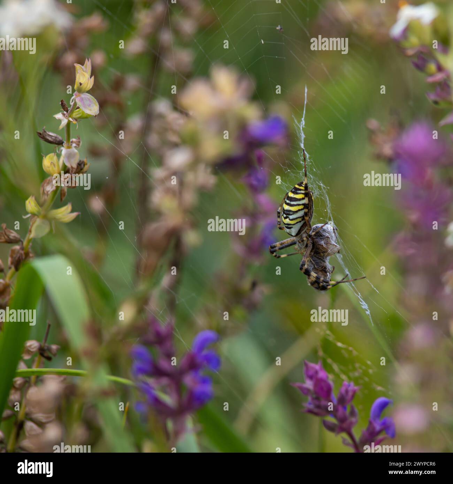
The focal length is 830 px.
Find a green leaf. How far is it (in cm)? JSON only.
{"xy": [75, 329], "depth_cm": 14.9}
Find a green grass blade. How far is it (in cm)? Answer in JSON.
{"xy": [220, 431], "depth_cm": 17.1}
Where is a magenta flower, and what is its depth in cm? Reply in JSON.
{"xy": [342, 408], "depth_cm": 15.2}
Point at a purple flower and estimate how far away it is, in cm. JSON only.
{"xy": [173, 377], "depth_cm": 15.4}
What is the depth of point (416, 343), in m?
0.194
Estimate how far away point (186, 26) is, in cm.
20.9
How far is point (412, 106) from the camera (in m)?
0.253
